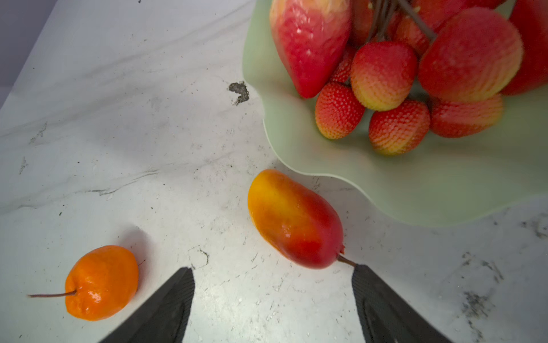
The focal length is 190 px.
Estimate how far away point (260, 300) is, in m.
0.16
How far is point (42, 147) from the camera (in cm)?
31.1
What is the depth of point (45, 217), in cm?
27.1
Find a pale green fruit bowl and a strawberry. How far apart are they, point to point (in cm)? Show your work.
Pale green fruit bowl: at (442, 185), depth ≈ 10.6 cm
Strawberry: at (339, 110), depth ≈ 13.7 cm
Difference in the image plane ≈ 6.5 cm
Depth difference = 13.7 - 10.6 = 3.1 cm
Distance = sqrt(difference in the image plane^2 + depth difference^2) = sqrt(6.5^2 + 3.1^2) = 7.2 cm
